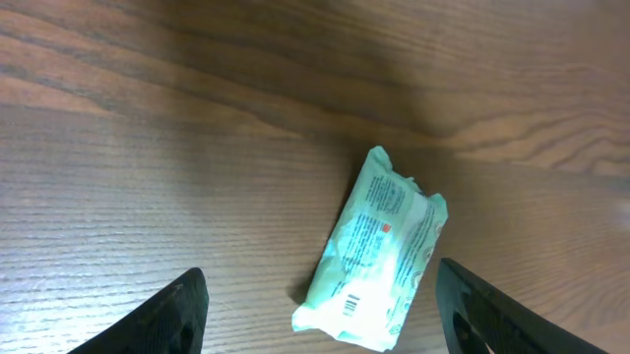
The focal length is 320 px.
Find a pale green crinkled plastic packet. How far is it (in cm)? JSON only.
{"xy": [386, 232], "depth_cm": 20.4}
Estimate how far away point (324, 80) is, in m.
0.216
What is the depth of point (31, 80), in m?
0.150
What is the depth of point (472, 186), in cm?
27.9
